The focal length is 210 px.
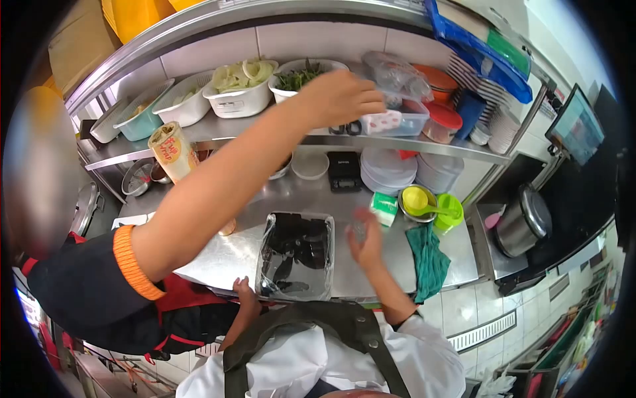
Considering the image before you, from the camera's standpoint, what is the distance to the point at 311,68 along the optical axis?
503 millimetres

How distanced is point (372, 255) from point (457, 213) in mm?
465

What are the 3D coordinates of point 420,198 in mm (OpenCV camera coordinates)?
(391, -11, 728)

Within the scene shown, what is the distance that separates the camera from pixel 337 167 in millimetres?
859

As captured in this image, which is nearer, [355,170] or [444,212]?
[444,212]

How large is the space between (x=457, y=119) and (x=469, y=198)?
1.553ft

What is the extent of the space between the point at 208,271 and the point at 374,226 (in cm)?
60.4

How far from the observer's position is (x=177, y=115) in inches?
16.76

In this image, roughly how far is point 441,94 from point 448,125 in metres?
0.147

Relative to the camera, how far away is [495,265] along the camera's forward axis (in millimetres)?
938

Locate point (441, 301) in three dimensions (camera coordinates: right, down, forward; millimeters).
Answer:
(950, 790, 1256)

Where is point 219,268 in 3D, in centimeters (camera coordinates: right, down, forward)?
(-36.1, 24.1, 64.1)

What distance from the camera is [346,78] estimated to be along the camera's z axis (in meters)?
0.255

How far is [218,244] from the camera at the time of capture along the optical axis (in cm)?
69.4

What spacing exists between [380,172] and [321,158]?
256mm

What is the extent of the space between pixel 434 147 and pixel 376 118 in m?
0.464

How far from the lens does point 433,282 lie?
59.4 centimetres

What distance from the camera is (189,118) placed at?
451 mm

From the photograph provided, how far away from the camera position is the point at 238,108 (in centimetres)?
44.9
